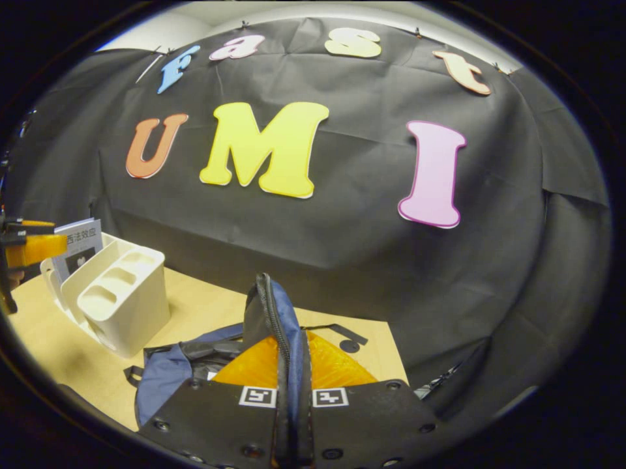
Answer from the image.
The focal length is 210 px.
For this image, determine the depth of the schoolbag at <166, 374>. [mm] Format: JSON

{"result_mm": 256}

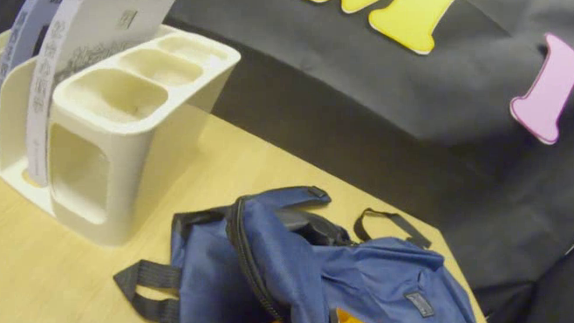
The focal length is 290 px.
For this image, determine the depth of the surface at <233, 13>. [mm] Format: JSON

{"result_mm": 552}

